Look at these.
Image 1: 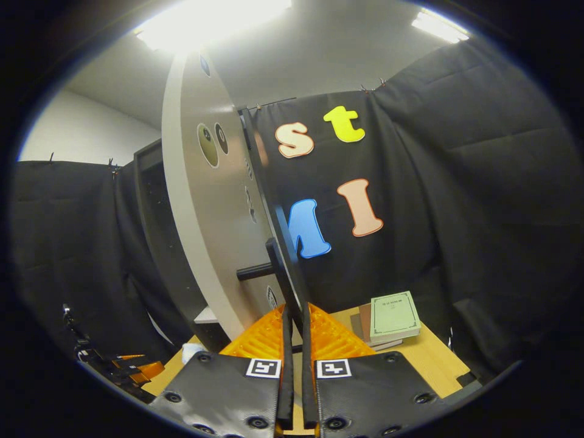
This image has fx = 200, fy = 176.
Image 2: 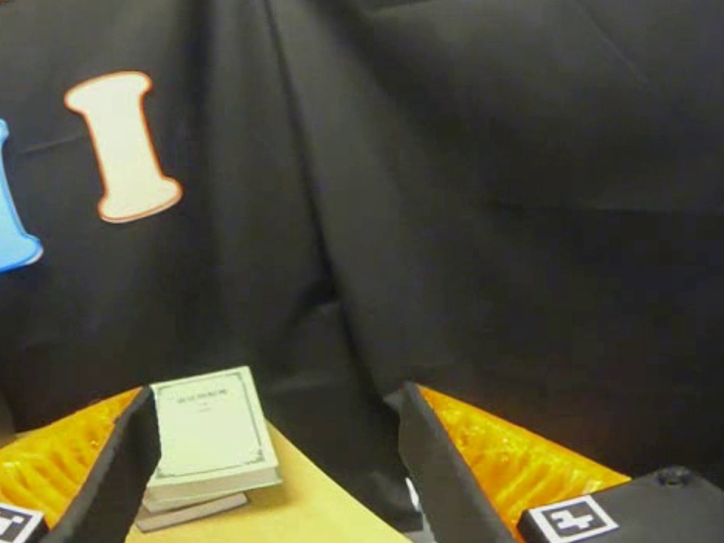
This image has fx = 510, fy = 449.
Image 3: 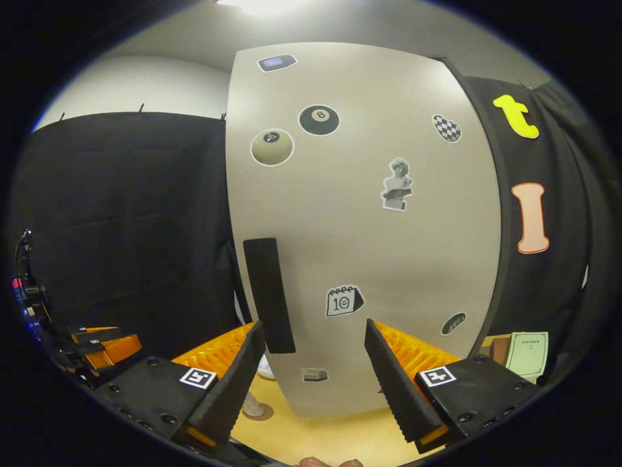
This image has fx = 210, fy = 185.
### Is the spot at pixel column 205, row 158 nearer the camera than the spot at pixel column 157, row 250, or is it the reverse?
the spot at pixel column 157, row 250

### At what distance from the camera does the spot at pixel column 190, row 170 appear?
38.6 in

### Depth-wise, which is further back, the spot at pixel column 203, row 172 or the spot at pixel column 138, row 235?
the spot at pixel column 203, row 172

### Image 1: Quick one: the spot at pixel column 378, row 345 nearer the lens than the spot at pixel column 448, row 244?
yes

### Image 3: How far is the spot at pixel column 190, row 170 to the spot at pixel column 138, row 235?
19.8 in

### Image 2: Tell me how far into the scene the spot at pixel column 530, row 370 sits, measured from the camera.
32.2 in

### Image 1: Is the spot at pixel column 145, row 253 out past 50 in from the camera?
no

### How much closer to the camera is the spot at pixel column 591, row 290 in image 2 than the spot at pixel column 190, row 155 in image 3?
11.0 in

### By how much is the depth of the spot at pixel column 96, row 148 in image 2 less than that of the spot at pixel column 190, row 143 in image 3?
7.9 in

